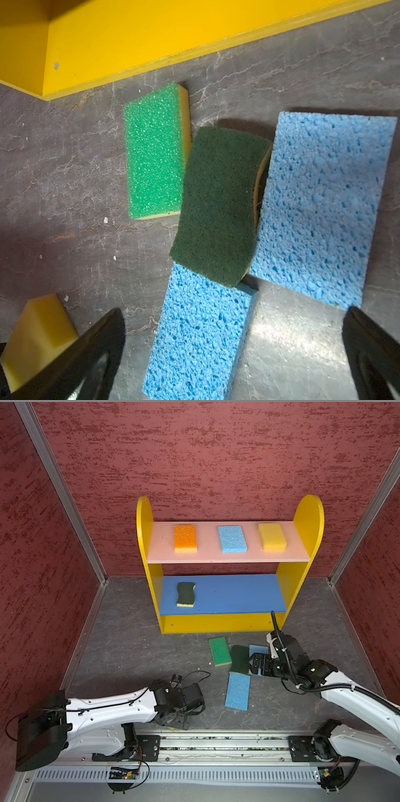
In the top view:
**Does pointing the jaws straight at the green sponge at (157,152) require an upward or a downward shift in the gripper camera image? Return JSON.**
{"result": "up"}

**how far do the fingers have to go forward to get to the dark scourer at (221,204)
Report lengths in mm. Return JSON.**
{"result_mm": 92}

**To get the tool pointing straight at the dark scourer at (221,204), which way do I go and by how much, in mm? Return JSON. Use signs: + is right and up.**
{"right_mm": -5, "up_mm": 2}

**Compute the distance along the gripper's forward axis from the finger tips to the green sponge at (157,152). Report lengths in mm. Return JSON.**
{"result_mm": 147}

